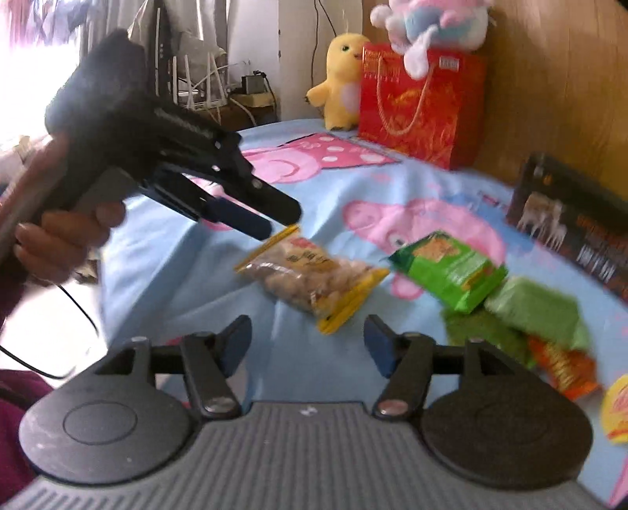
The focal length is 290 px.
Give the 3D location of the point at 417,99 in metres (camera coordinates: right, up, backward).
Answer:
(0.178, 0.241, -0.395)

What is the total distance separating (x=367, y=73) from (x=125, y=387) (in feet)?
1.796

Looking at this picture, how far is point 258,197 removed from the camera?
0.171 m

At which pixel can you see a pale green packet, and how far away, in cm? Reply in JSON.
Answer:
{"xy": [538, 310], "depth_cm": 13.5}

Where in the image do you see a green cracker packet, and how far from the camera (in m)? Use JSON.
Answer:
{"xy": [448, 271], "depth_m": 0.175}

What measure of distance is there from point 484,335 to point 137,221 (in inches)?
12.53

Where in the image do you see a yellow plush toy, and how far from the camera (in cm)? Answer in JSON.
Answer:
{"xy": [342, 86], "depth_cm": 51.0}

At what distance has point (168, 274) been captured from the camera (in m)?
0.201

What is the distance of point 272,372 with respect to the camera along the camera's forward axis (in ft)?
0.464

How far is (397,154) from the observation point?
448 mm

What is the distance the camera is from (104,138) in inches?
4.92

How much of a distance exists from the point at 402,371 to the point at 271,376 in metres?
0.088

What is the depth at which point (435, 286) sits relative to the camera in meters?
0.176

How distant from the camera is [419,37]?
31.4 cm

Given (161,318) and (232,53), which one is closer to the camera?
(161,318)

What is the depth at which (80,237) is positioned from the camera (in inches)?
5.47

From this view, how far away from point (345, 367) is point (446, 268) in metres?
0.095

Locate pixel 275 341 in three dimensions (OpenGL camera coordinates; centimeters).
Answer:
(-1.7, -5.0, -15.7)

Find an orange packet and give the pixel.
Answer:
[561, 365]

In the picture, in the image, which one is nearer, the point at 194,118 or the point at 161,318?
the point at 194,118

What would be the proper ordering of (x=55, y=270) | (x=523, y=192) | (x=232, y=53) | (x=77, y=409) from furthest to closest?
(x=232, y=53)
(x=523, y=192)
(x=55, y=270)
(x=77, y=409)
